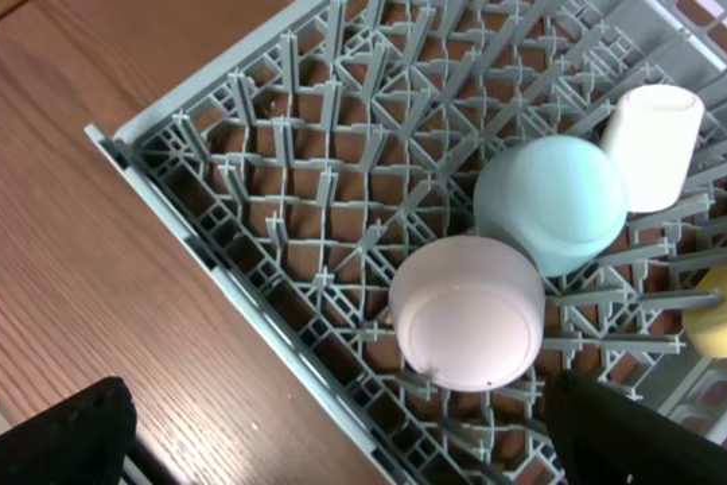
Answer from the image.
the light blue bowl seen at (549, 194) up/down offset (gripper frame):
down: 40 mm
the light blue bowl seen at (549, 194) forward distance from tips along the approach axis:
243 mm
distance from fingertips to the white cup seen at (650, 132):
369 mm
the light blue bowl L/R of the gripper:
right
